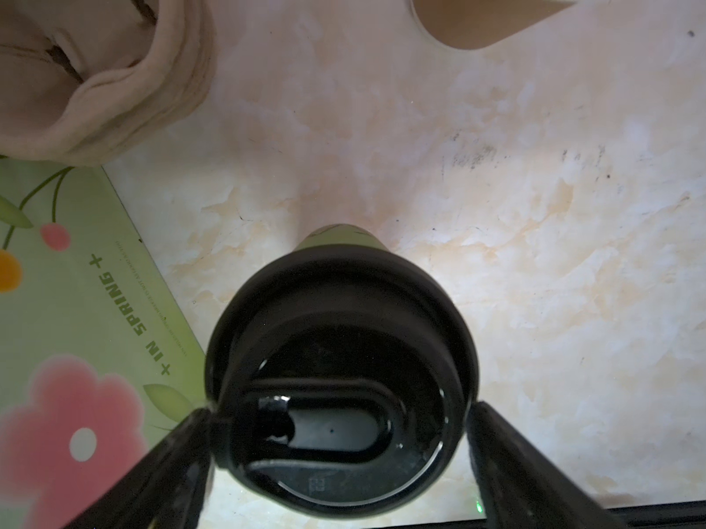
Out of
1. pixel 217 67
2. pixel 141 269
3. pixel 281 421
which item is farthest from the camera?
pixel 141 269

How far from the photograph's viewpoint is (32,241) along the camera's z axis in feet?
0.406

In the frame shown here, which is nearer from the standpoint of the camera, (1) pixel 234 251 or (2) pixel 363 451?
(2) pixel 363 451

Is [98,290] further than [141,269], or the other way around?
[141,269]

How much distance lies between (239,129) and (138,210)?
0.275 feet

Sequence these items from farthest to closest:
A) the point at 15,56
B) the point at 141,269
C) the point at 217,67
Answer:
the point at 141,269, the point at 217,67, the point at 15,56

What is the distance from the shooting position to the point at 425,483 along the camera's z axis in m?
0.097

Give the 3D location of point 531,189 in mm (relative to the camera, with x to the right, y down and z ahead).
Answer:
(112, -45, 191)

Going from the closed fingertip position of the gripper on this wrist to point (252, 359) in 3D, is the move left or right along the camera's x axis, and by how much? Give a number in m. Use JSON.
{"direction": "left", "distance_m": 0.023}

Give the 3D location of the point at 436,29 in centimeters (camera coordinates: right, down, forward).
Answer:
(4.2, -11.2, 14.7)

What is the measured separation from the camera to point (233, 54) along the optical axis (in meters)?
0.161

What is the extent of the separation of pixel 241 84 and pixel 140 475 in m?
0.174

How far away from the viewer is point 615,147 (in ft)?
0.606

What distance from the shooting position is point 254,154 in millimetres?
177

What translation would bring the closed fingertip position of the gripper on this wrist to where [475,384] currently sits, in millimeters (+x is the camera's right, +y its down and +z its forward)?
(45, -9, 4)

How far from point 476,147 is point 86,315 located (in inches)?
8.93

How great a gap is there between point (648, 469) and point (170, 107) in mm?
417

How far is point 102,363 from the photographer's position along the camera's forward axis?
138mm

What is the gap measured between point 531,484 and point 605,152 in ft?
0.645

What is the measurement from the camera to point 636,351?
0.230 meters

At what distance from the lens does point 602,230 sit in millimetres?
201

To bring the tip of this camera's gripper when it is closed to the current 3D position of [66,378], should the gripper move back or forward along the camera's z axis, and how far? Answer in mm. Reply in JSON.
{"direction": "forward", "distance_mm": 23}

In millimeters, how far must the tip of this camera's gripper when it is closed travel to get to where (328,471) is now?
13

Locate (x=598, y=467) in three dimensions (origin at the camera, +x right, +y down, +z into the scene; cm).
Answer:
(20.4, 15.8, 26.4)

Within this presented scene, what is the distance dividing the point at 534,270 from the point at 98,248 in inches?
10.59

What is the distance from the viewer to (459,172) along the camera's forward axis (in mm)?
185
